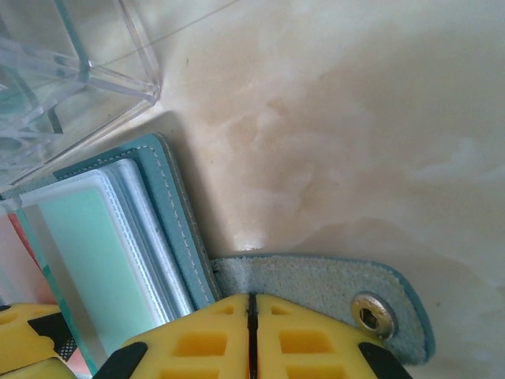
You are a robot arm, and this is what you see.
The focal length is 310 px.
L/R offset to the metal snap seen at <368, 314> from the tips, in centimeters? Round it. 3 centimeters to the right.
